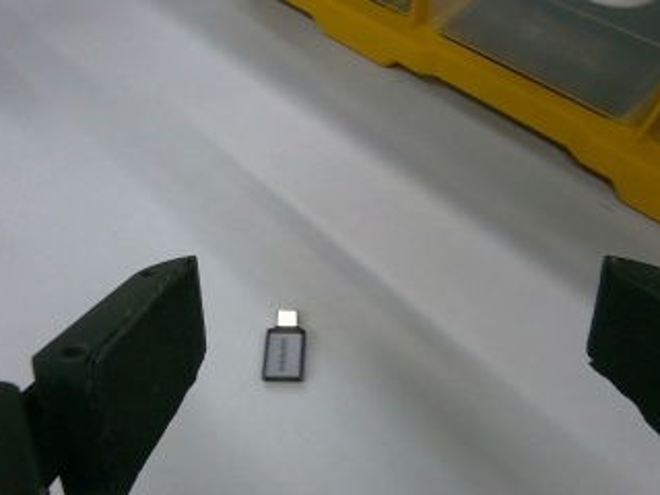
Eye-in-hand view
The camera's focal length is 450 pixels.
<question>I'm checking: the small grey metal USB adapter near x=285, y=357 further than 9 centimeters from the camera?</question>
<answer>Yep.</answer>
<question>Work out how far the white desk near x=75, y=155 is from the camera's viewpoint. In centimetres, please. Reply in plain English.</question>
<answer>The white desk near x=75, y=155 lies at roughly 22.4 centimeters from the camera.</answer>
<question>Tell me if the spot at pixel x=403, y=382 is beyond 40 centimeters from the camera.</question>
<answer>Nope.</answer>
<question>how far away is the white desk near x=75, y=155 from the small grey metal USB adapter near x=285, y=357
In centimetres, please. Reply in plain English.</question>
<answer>Going straight from the small grey metal USB adapter near x=285, y=357 to the white desk near x=75, y=155 covers 15.0 centimeters.</answer>
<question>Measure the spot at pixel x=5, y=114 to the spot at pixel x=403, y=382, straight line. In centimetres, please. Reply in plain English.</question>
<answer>The spot at pixel x=5, y=114 and the spot at pixel x=403, y=382 are 24.3 centimeters apart.</answer>
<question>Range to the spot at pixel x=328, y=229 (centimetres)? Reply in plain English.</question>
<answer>The spot at pixel x=328, y=229 has a depth from the camera of 19.3 centimeters.</answer>
